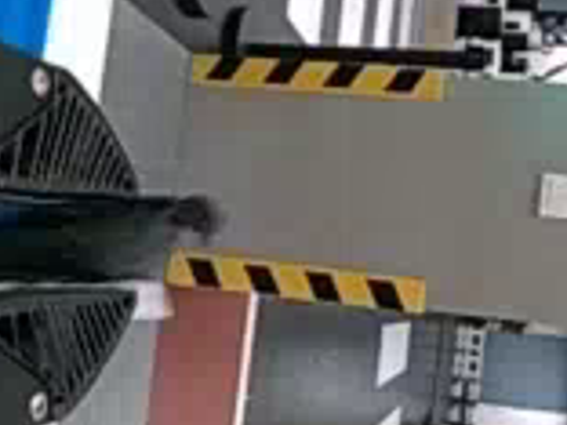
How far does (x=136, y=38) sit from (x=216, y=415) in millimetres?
1456

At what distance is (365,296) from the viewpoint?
2.19m

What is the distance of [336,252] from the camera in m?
2.23

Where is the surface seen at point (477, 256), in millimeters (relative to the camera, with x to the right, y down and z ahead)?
(540, 121, 2130)

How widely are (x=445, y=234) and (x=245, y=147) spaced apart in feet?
2.09

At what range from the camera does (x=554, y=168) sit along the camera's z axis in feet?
6.90

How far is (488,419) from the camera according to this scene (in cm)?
747.0

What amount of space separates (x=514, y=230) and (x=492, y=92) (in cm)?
39.7

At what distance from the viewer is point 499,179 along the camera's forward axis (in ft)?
7.02

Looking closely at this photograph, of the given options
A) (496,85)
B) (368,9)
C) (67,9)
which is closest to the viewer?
(67,9)

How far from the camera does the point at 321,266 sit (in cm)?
224.1

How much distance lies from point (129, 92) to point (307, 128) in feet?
1.68

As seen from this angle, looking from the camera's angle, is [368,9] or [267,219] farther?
[368,9]

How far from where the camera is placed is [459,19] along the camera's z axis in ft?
20.36

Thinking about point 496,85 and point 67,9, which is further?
point 496,85

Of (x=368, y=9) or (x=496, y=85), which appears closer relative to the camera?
(x=496, y=85)

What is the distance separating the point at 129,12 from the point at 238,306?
1.25 metres

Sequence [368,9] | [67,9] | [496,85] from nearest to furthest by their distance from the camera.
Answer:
[67,9] < [496,85] < [368,9]

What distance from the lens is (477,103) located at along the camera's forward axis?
218.3 centimetres

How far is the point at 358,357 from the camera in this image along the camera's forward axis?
468.6 centimetres

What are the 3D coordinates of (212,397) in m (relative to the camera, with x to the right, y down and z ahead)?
(-0.251, 0.683, 2.920)

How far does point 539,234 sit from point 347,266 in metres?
0.54

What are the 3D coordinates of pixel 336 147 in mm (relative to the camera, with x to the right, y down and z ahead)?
(158, -187, 2272)
